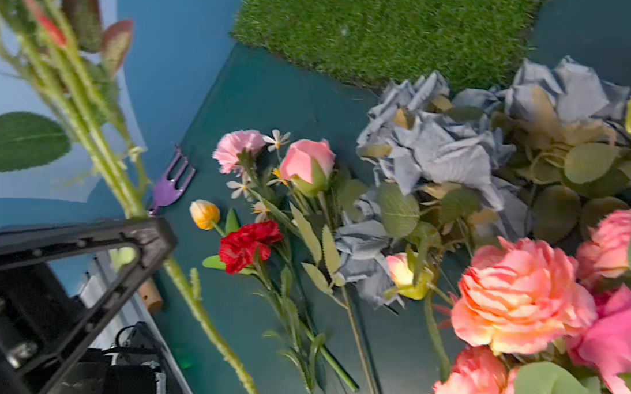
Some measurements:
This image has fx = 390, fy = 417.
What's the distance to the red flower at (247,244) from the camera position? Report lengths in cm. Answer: 44.1 centimeters
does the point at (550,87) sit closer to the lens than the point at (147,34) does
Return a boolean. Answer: true
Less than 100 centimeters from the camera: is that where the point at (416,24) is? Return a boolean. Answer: true
